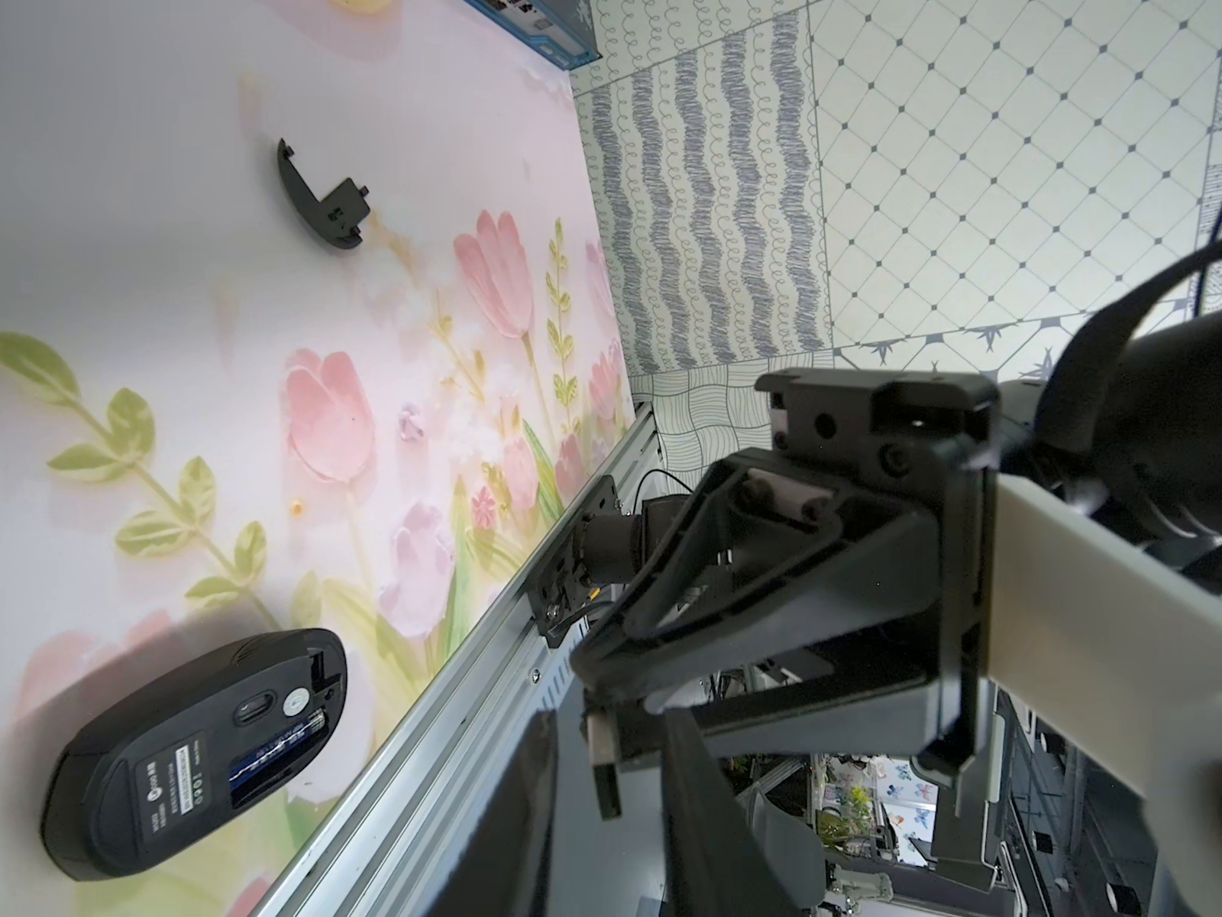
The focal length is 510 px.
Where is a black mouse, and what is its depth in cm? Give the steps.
Location: (205, 753)
Endpoints: (152, 681), (237, 816)
Size in pixels = sqrt((237 - 152)**2 + (816 - 681)**2) = 160 px
Actual size ~ 5.9 cm
Distance from the camera = focal length * actual size / size in pixels = 510 * 5.9 / 160 = 18.8 cm
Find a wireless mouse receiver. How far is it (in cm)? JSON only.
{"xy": [606, 753], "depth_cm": 10.3}
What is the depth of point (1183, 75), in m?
0.49
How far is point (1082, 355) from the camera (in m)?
0.15
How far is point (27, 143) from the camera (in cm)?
17.4
